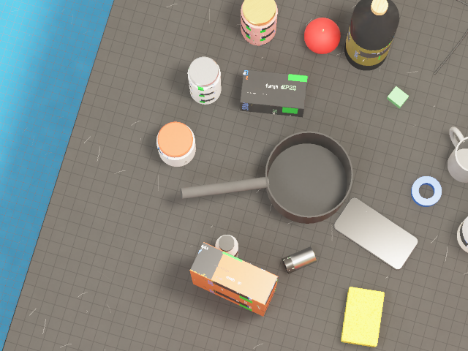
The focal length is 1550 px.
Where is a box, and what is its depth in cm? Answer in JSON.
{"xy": [273, 93], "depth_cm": 304.1}
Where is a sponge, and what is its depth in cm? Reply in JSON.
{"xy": [362, 316], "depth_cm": 299.8}
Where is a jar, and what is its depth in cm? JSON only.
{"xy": [259, 21], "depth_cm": 299.0}
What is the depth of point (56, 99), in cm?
379.3
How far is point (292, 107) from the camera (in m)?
3.036
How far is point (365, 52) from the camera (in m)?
2.993
